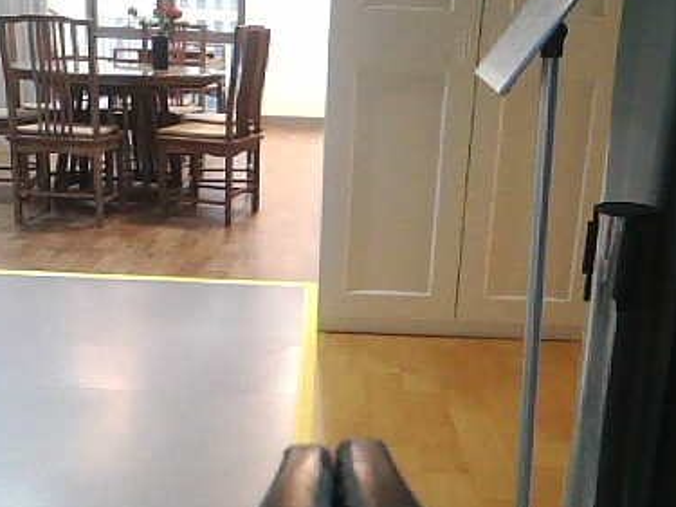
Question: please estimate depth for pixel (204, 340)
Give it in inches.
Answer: 112.6 in

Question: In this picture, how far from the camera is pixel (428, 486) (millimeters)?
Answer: 2055 mm

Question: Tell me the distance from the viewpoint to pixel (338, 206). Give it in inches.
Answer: 113.9 in

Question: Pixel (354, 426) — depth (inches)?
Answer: 91.7 in

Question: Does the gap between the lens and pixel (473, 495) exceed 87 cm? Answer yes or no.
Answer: yes

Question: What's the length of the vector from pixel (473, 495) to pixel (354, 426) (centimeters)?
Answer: 41.8 cm

